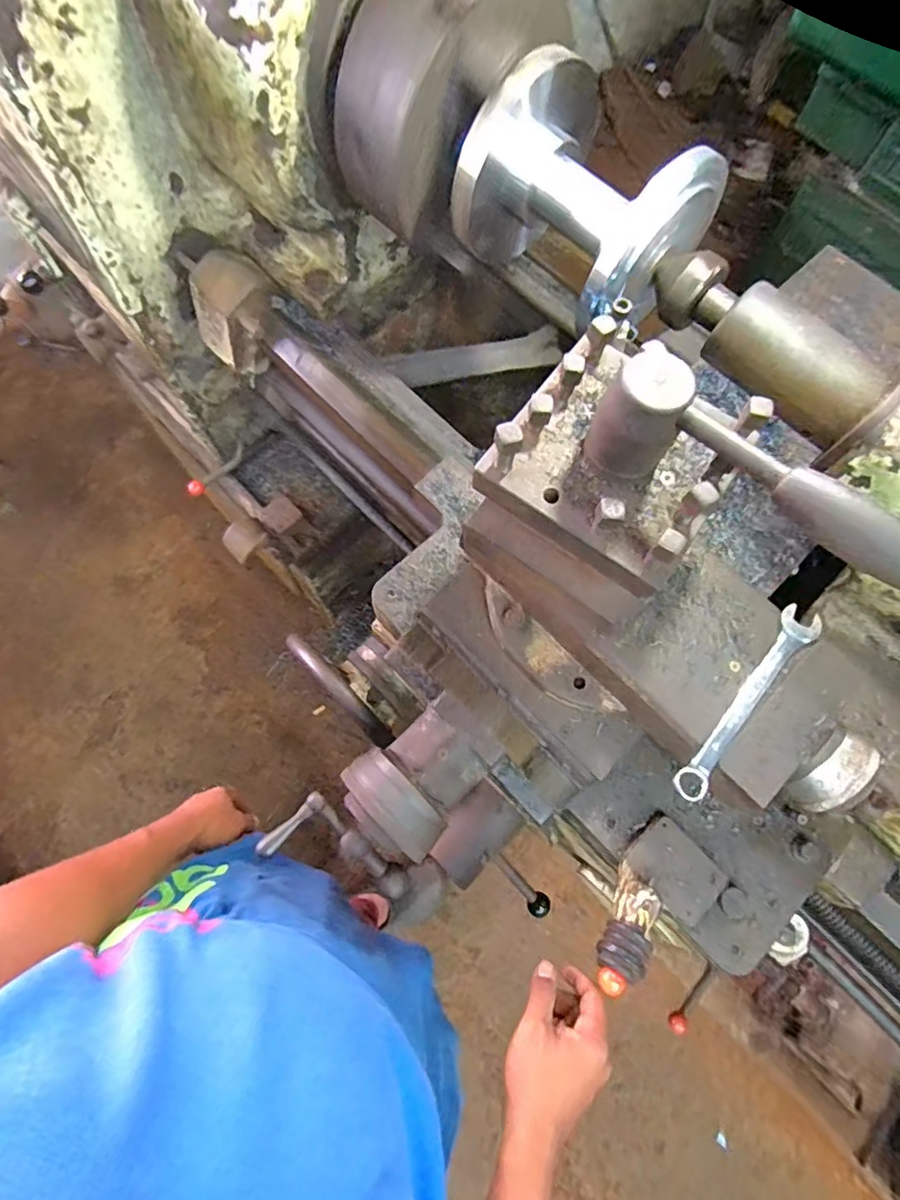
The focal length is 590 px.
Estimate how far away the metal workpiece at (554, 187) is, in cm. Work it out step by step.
Edges: (480, 105), (694, 253)
Physical span across the view ~ 22.3 cm
Span in the image = sqrt((694 - 480)**2 + (253 - 105)**2) = 260 px
Distance from the camera = focal length * physical span / span in the image = 590 * 22.3 / 260 = 50.6 cm
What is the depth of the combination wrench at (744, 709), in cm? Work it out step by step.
Edges: (815, 615), (691, 803)
Physical span across the view ~ 16.5 cm
Span in the image = sqrt((815 - 691)**2 + (803 - 615)**2) = 225 px
Distance from the camera = focal length * physical span / span in the image = 590 * 16.5 / 225 = 43.3 cm
